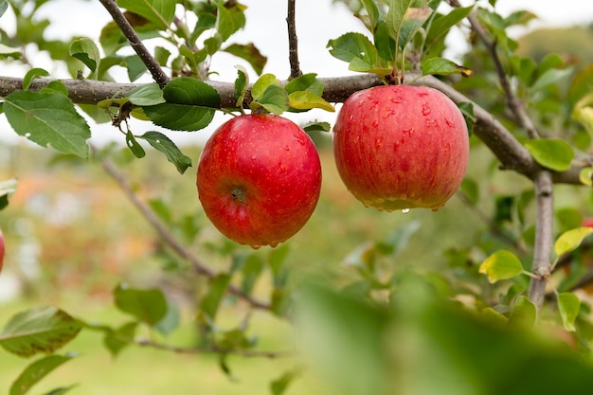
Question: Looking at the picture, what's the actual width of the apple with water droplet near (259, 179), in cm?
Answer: 7.8

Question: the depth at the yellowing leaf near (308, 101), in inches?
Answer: 23.3

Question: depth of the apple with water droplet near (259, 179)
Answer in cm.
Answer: 60.7

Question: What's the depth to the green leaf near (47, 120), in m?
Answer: 0.561

